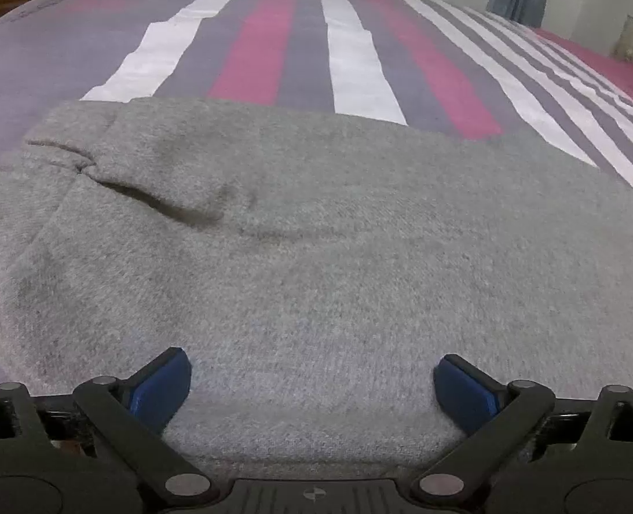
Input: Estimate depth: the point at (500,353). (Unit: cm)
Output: 15.1 cm
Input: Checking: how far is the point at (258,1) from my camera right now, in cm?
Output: 54.4 cm
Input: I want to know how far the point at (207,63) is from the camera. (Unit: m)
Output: 0.320 m
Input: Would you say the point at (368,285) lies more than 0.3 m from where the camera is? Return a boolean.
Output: false
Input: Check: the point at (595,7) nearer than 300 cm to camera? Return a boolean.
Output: true
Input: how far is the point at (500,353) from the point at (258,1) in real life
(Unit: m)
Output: 0.589 m
